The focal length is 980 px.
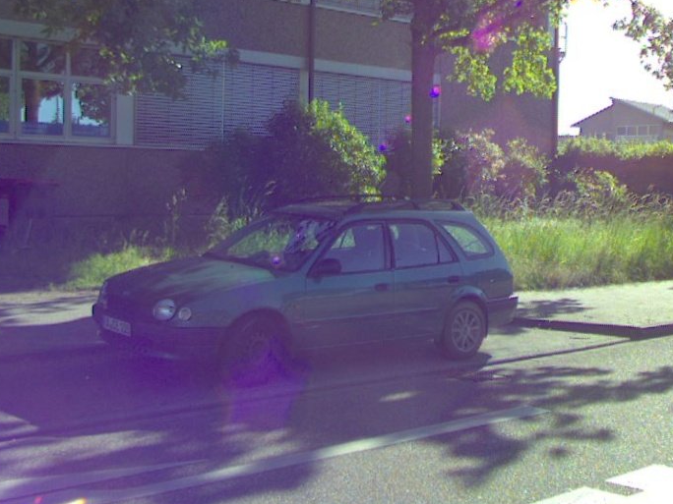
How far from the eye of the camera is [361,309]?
8465 millimetres

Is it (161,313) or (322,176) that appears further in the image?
(322,176)

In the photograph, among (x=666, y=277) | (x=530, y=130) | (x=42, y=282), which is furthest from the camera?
(x=530, y=130)

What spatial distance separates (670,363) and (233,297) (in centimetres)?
431

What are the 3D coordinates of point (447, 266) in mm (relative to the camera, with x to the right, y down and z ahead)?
(1031, 125, 9145)

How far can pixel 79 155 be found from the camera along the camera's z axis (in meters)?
21.0

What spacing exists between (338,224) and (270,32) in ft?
54.3

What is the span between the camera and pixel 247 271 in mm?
7906

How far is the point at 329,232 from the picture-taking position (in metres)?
8.41

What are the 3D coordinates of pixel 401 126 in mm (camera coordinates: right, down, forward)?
(1517, -2845, 22720)

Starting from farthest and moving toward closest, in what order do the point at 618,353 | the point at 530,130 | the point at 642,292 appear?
the point at 530,130
the point at 642,292
the point at 618,353

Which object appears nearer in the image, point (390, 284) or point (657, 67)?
point (390, 284)

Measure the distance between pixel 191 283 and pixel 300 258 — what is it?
1111 millimetres

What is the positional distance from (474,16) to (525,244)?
12.1 feet

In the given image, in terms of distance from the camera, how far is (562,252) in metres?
16.1

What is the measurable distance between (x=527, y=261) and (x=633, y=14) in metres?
6.19

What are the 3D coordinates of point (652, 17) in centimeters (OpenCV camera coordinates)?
(597, -428, 1831)

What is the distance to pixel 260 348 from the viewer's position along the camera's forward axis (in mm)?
7822

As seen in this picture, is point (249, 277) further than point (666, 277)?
No

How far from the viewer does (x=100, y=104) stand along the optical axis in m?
22.9

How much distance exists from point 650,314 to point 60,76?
13970mm

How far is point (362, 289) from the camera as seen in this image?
8432 mm

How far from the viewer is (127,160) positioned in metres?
21.8
